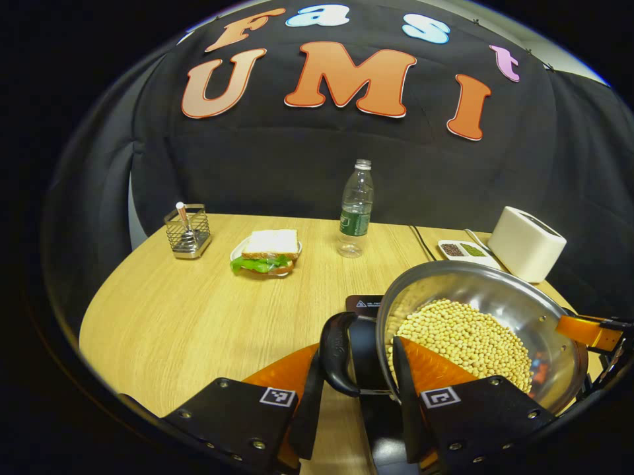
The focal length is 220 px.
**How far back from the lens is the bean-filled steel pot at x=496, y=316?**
Its depth is about 19.7 cm.

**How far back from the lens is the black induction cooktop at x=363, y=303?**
Its depth is about 26.1 cm.

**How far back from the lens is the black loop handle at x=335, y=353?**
Its depth is about 10.7 cm.

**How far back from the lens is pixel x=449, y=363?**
Its depth is about 8.3 cm.

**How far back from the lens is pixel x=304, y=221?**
Its depth is about 63.7 cm.

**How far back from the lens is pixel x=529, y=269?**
Its depth is about 28.9 cm.

